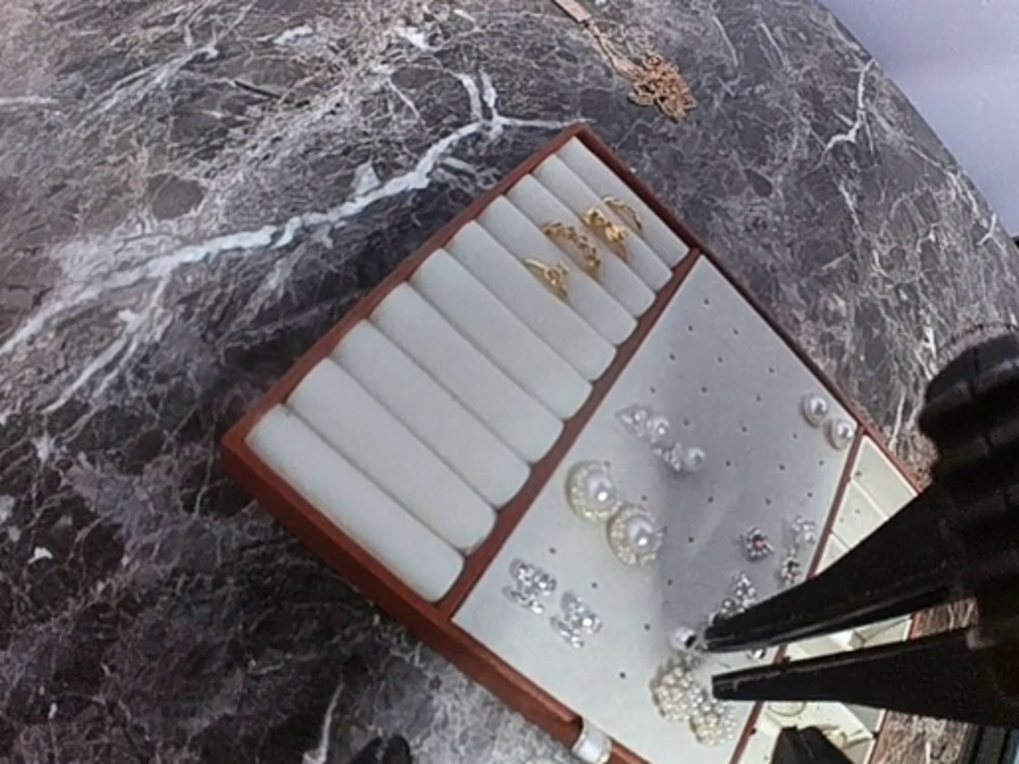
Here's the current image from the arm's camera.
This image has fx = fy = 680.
gripper aperture needed for the sparkly silvery stud located at column 590, row 485?

Roughly 1.3 centimeters.

From where this photo was taken, how far away is the jewelry located at column 560, row 232?

Approximately 19.5 centimeters.

Depth of the sparkly silvery stud located at column 590, row 485 from the viewer?

16.7 centimeters.

